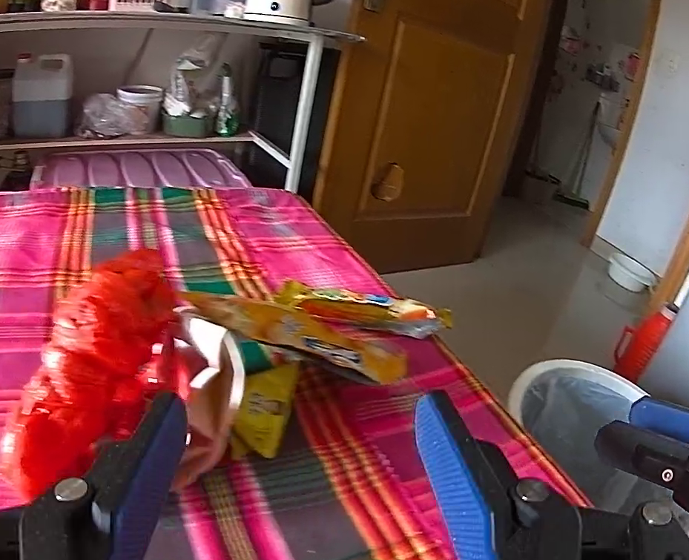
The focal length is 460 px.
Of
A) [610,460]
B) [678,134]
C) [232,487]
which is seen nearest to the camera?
[610,460]

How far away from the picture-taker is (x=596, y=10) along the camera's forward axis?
263.7 centimetres

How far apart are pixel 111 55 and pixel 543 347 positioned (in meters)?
1.573

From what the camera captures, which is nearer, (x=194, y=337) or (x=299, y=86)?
(x=194, y=337)

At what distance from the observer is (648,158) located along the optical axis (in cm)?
199.9

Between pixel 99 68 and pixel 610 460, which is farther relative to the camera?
pixel 99 68

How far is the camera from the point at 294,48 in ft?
4.143

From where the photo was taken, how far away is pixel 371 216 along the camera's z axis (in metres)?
1.355

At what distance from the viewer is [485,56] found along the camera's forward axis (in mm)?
1264

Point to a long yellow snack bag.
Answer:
(306, 338)

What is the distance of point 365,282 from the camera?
0.394 meters

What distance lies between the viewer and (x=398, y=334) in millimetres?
333

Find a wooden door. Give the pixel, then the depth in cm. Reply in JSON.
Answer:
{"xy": [447, 30], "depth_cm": 114.1}

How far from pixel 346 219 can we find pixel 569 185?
2813 millimetres

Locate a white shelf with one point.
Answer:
(84, 22)

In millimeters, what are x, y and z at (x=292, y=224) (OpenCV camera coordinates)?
(-53, -57, 467)

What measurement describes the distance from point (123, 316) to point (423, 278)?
143.4 cm

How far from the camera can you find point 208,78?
1072 mm

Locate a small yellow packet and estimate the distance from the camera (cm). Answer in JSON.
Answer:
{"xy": [265, 412], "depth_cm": 21.1}

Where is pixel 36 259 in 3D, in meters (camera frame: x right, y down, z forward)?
(-0.250, -0.017, 0.311)

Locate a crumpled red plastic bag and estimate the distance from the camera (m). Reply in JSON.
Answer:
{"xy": [91, 371], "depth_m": 0.167}

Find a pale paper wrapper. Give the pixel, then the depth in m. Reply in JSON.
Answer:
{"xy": [217, 386], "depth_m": 0.178}

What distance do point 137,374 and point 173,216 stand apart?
10.94 inches
